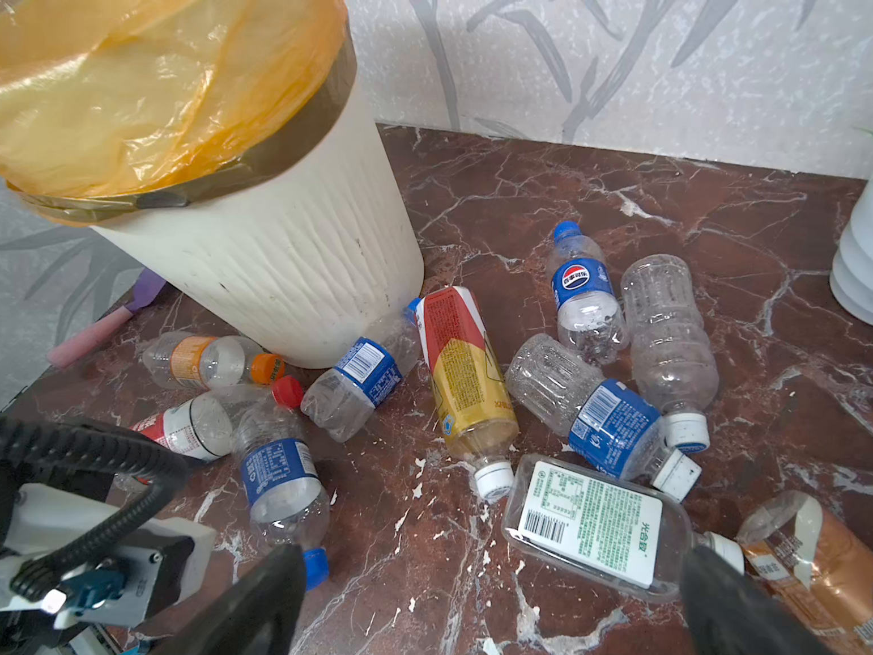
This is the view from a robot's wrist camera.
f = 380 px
If the image were mirrored left to right before planning, on which side, right or left, would the brown coffee bottle near (839, 582) appear? Format: JSON
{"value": "left"}

If the image were rotated 90 degrees clockwise, would the green-and-white label near (592, 525) be above or below the brown coffee bottle near (839, 582)? Format: JSON
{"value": "above"}

In a vertically flipped version of this photo, is the green-and-white label near (592, 525) on the left or right? Format: JSON
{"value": "right"}

